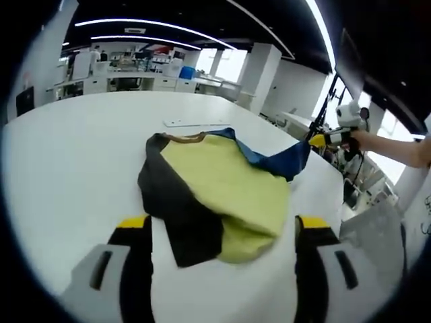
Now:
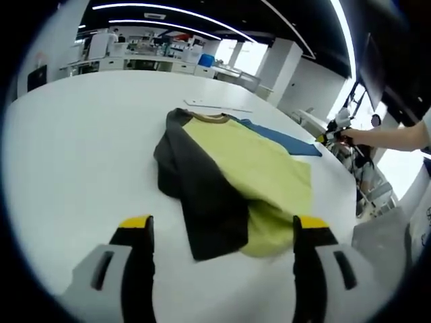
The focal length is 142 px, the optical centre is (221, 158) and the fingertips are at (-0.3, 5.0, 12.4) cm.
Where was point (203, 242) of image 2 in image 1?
[185, 250]
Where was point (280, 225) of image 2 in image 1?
[252, 235]
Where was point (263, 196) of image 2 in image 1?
[230, 211]
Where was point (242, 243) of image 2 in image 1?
[217, 252]
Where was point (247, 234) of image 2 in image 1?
[221, 244]
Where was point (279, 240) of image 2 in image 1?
[252, 248]
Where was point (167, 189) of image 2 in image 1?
[150, 211]
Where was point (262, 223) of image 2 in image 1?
[235, 234]
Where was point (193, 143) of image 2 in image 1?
[168, 169]
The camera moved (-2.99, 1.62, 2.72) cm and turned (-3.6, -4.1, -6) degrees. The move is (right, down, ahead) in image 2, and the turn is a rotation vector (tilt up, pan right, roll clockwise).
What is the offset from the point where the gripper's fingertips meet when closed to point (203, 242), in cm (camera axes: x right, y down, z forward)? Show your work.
Match in image 1: (185, 250)
Lens distortion: too large to triangulate
Depth by eye ≈ 13.2 cm
Right of the camera ≈ -1.9 cm
Down from the camera ≈ 9.0 cm
From the fingertips = (right, down, depth) − fingertips = (-1.9, 9.0, 13.2) − (-0.3, 5.0, 12.4) = (-1.6, 4.0, 0.8) cm
Between the fingers? no
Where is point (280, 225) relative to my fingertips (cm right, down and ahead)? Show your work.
Match in image 1: (252, 235)
Lens distortion: too large to triangulate
Depth by eye ≈ 15.2 cm
Right of the camera ≈ 7.3 cm
Down from the camera ≈ 8.4 cm
From the fingertips = (right, down, depth) − fingertips = (7.3, 8.4, 15.2) − (-0.3, 5.0, 12.4) = (7.6, 3.4, 2.8) cm
Between the fingers? no
